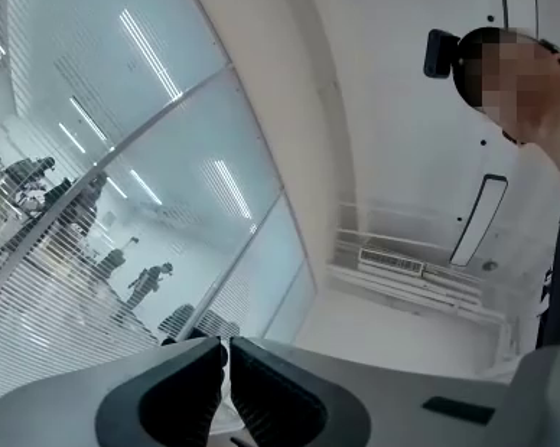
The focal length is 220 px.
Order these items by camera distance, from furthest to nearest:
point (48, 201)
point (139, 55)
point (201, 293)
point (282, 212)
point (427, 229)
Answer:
1. point (427, 229)
2. point (282, 212)
3. point (201, 293)
4. point (139, 55)
5. point (48, 201)

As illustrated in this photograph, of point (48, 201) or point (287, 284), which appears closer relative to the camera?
point (48, 201)

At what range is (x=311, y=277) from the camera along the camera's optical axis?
2.617 metres

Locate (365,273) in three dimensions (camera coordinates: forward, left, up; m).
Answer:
(2.847, -1.139, -0.637)

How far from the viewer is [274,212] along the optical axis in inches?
65.10

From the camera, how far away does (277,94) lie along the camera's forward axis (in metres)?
1.438

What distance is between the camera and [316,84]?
184.9 centimetres

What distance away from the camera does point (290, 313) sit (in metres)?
2.348

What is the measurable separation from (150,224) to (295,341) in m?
2.569

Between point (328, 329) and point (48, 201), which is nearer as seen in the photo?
point (48, 201)

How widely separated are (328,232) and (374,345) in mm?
1590

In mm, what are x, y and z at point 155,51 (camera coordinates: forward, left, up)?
(664, 464, 726)

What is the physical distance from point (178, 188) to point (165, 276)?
437mm

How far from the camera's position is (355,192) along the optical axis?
8.349ft

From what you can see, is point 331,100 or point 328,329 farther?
point 328,329

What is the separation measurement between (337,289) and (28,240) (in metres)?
3.336

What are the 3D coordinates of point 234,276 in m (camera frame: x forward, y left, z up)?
(1.379, 0.290, -0.347)

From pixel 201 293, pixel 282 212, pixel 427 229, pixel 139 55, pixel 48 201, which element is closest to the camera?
pixel 48 201

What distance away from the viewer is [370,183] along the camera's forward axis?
2.364 meters

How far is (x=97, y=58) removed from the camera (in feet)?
1.584

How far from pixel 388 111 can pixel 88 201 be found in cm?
212.7

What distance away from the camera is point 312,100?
189.1cm

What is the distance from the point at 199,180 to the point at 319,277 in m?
2.303
